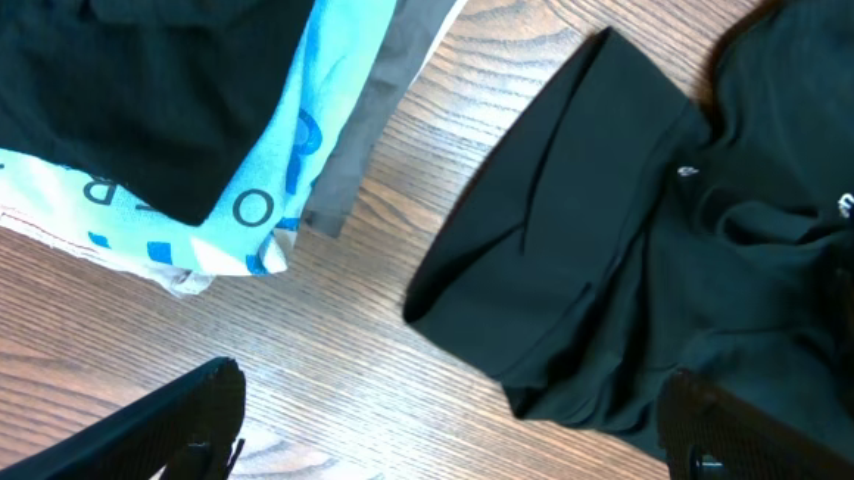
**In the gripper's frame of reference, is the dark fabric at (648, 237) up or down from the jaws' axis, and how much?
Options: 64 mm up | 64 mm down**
64 mm down

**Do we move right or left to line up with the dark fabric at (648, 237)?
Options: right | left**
right

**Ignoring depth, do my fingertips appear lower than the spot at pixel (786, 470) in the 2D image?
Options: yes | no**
no

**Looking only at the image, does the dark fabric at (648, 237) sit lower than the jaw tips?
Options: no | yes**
no

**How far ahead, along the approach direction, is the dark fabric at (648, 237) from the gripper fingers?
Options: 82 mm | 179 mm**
179 mm

